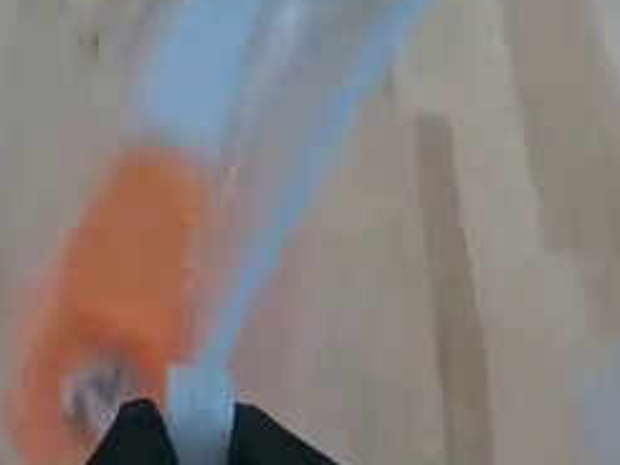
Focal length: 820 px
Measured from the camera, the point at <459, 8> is thirty-eight centimetres away.
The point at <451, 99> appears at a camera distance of thirty-four centimetres.
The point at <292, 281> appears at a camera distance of twenty-seven centimetres.
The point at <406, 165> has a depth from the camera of thirty-two centimetres.
